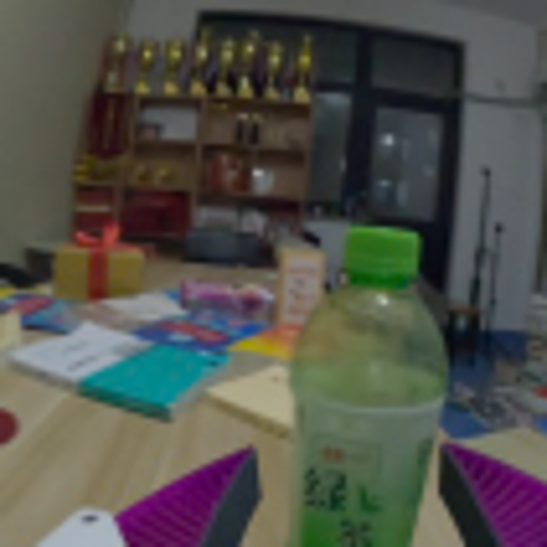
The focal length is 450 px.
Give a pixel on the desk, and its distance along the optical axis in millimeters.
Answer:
(7,477), 284 millimeters

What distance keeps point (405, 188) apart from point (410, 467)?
12.108 ft

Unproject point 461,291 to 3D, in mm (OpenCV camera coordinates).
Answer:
(1635, 159, 3702)

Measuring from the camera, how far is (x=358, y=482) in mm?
142

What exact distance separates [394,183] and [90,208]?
2.483m

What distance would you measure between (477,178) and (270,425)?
146.36 inches

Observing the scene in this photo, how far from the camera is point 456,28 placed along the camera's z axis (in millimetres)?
3334

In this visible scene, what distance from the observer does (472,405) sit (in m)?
2.211

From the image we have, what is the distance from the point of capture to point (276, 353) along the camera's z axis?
644 mm

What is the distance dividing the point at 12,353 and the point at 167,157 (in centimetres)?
304.7

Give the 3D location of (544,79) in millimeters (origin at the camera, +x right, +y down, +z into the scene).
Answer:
(2188, -1655, 3014)

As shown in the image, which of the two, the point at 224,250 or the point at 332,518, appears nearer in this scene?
the point at 332,518

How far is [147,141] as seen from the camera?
10.797ft

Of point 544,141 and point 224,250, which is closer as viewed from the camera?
point 224,250

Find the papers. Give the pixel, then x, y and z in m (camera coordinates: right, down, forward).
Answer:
(147,368), at (-0.159, 0.115, 0.534)

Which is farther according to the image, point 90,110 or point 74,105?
point 90,110

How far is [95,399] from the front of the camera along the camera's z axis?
1.518 ft

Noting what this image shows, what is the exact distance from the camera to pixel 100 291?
2.914 feet

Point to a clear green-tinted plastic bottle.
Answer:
[363, 441]

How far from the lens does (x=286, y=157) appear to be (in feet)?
11.035
